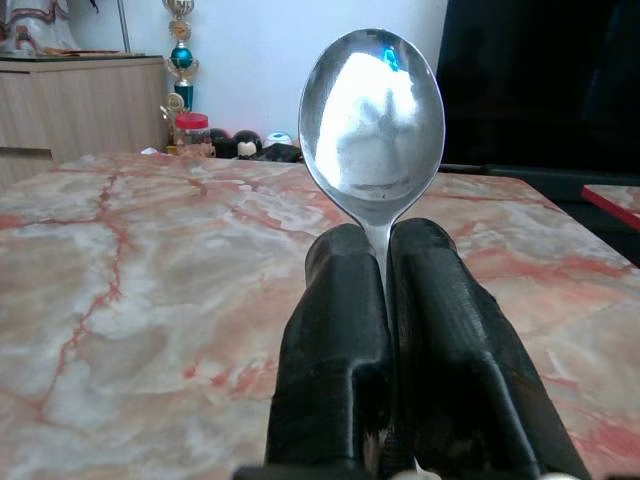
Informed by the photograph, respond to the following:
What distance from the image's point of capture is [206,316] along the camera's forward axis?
0.344 metres

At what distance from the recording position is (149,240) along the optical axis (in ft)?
1.551

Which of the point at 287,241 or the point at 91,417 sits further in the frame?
the point at 287,241

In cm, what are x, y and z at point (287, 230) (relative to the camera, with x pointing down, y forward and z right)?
(-0.6, 51.4, -4.1)

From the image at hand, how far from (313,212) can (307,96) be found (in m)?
0.463

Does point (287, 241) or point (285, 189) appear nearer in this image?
point (287, 241)

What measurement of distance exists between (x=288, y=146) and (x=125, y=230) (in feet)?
2.477

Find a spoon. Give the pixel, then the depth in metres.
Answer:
(371, 120), 0.112 metres

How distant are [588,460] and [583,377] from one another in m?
0.078

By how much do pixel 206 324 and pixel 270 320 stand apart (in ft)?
0.172

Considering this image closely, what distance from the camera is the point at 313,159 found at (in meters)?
0.110

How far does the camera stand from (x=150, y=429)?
0.240m

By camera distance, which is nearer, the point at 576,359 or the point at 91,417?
the point at 91,417

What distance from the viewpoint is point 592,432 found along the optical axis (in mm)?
257

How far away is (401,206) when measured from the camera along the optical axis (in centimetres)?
10.4

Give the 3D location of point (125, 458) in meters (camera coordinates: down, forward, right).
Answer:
(0.124, 0.223, -0.108)

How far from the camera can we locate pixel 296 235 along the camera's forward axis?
0.502 meters

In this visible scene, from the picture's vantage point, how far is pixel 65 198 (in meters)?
0.590
